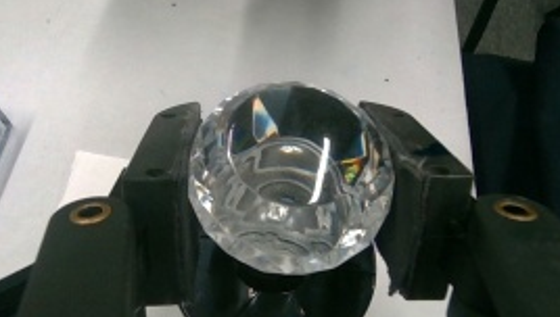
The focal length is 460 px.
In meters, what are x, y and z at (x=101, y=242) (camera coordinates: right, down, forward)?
(-0.028, 0.013, 0.068)

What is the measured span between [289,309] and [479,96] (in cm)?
23.2

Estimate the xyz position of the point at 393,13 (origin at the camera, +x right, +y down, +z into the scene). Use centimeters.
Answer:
(5.2, -6.7, 21.4)

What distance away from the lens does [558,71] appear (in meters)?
0.266

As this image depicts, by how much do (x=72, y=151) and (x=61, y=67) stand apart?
0.044 metres

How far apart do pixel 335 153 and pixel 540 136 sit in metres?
0.196

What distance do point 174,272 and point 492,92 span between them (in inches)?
10.28

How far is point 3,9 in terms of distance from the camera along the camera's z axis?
208mm

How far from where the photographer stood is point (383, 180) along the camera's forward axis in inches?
3.63

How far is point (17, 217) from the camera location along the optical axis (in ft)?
0.521

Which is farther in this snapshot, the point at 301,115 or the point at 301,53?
the point at 301,53

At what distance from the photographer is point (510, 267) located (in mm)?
67

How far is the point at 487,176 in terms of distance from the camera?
0.842 feet

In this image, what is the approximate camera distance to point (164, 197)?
0.077 m

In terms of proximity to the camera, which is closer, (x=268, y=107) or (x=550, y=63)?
(x=268, y=107)

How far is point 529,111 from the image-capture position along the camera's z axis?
26.9cm

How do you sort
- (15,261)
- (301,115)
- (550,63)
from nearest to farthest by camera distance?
(301,115) → (15,261) → (550,63)

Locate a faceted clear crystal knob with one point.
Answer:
[291, 176]
